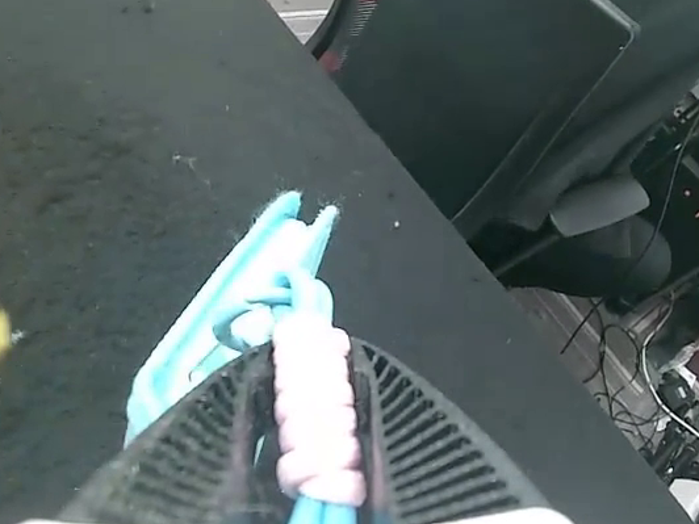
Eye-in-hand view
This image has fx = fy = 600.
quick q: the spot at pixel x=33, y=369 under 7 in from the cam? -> no
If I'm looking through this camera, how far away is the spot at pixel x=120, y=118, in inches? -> Somewhere near 17.8 in.
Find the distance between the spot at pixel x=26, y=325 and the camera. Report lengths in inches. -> Approximately 13.8 in.
